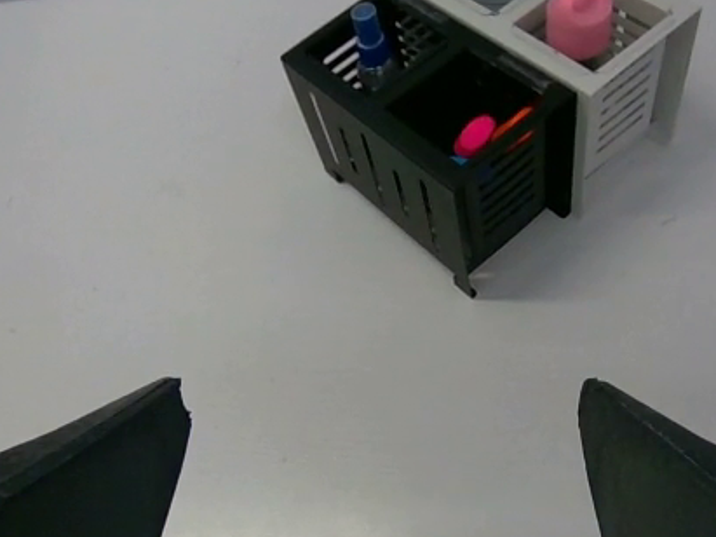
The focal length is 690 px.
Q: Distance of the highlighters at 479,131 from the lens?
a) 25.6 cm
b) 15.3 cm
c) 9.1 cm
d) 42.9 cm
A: d
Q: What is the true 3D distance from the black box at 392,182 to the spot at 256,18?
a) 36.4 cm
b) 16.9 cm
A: a
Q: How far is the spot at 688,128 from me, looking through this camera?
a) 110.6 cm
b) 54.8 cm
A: b
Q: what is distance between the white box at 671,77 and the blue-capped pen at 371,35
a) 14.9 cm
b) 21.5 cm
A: b
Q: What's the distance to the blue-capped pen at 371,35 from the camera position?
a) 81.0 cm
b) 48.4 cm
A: b
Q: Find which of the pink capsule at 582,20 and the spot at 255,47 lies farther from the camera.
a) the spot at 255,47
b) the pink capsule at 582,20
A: a
